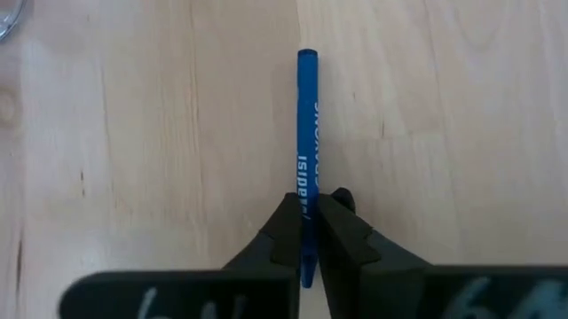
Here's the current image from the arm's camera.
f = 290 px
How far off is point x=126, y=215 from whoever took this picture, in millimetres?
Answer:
115 mm
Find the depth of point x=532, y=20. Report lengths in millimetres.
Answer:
88 mm
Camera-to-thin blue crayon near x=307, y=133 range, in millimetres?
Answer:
96 mm
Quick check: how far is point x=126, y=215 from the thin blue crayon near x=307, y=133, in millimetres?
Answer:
81 mm
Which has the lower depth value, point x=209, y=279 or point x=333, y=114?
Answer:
Point x=209, y=279
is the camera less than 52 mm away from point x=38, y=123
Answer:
No
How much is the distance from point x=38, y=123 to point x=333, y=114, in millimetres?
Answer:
129 mm
